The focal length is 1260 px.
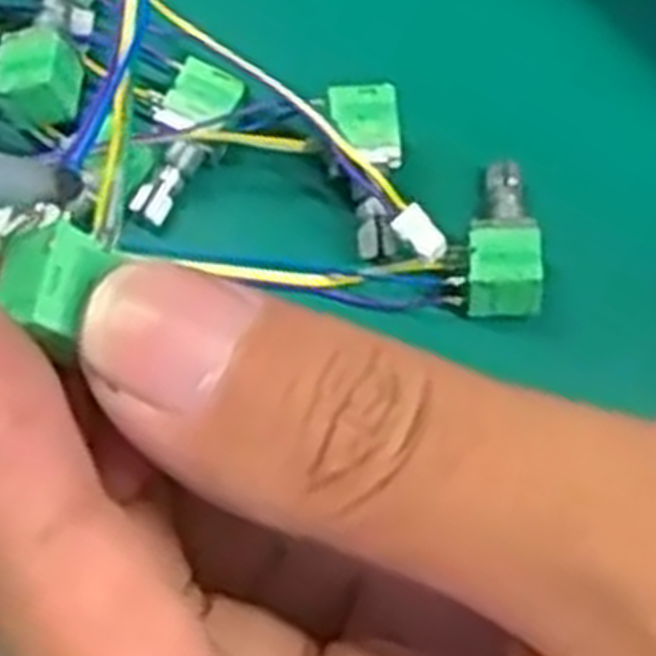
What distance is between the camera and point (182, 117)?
21.4 cm

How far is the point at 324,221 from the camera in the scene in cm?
21.4

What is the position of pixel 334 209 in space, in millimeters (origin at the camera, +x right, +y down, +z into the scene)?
(1, -20, 214)

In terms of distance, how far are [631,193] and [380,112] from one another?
5.0cm

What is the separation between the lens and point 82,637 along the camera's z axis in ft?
0.368

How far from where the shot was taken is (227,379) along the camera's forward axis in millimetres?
123

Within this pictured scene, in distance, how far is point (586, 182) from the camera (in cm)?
22.9

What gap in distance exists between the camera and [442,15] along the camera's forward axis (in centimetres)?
23.9

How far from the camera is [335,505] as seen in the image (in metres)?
0.122

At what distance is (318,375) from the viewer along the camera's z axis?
0.123 m

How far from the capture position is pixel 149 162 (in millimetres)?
212

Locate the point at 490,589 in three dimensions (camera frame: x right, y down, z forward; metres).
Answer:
(0.016, 0.025, 0.121)

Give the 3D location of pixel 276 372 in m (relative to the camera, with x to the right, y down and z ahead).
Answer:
(-0.005, 0.004, 0.123)

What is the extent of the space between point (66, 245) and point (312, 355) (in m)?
0.027
